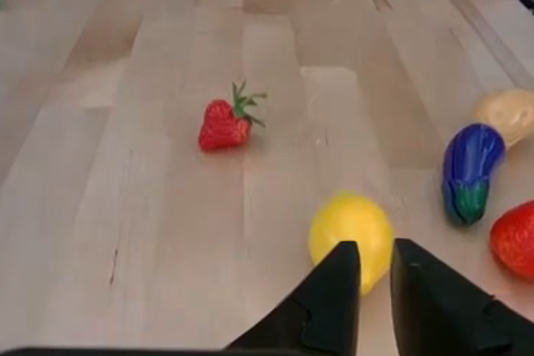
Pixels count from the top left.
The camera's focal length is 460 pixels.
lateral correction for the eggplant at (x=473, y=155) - right
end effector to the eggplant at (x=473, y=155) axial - 6.8 inches
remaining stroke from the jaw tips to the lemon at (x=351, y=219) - 4.1 inches
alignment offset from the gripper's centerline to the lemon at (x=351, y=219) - 0.1 inches to the right / 1.4 inches down
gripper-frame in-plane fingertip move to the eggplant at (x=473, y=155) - 3.1 inches to the right / 1.0 inches down
